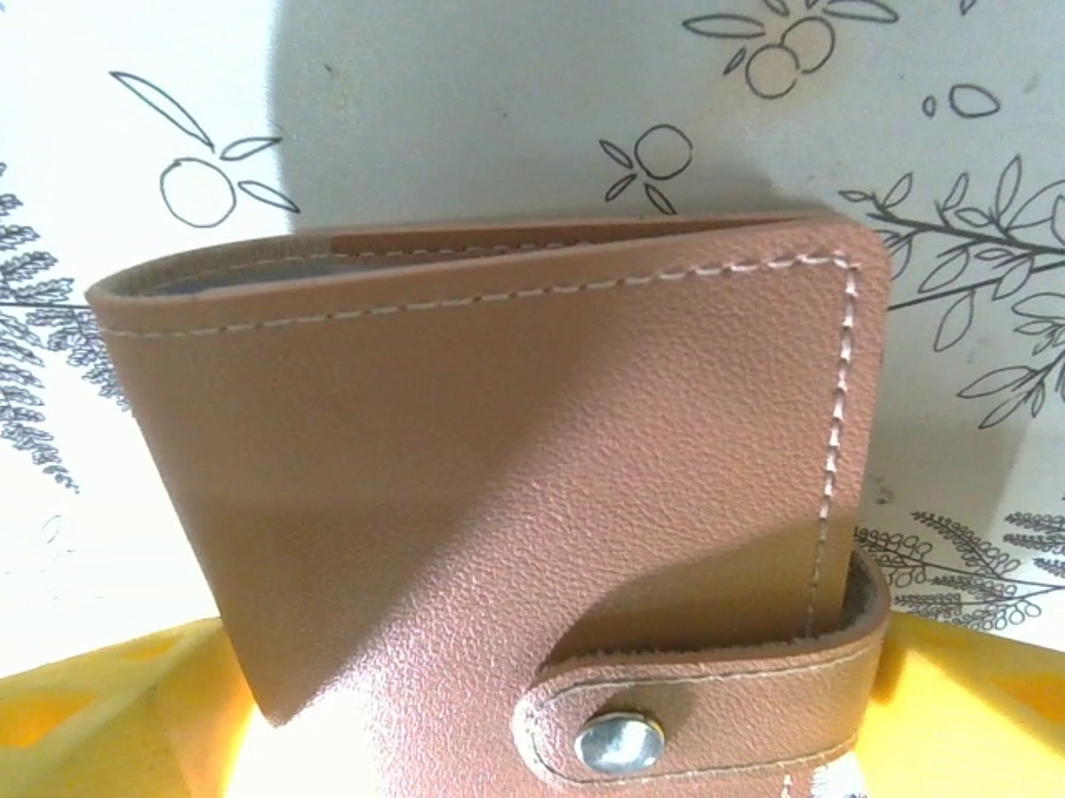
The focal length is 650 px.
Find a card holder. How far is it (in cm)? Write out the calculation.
Position in the image: (500, 466)
Endpoints: (177, 509), (859, 502)
Span in pixels = sqrt((859 - 177)^2 + (509 - 502)^2) = 682 px
Physical span: about 6.8 cm
Depth = focal length * physical span / span in pixels = 650 * 6.8 / 682 = 6.5 cm
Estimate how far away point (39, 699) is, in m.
0.070
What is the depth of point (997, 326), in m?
0.075
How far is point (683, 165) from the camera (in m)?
0.069
